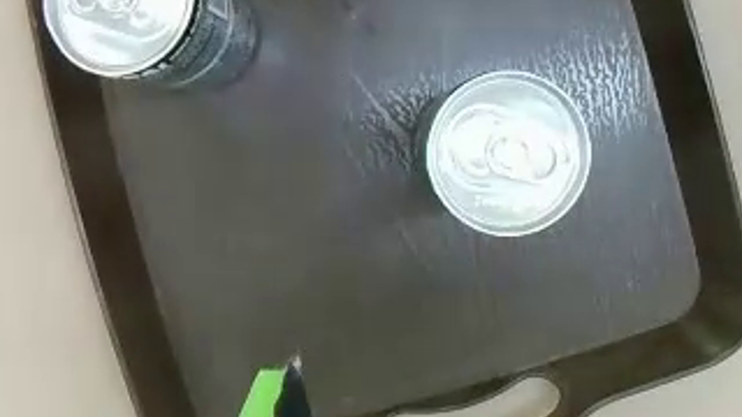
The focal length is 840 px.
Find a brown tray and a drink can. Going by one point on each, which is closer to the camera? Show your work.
Brown tray: at (265, 223), depth ≈ 36.9 cm
Drink can: at (506, 142), depth ≈ 26.0 cm
Comparison: 26.0 < 36.9
Closer: drink can
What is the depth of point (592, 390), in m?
0.365
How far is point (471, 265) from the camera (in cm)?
37.8
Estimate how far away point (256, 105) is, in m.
0.368
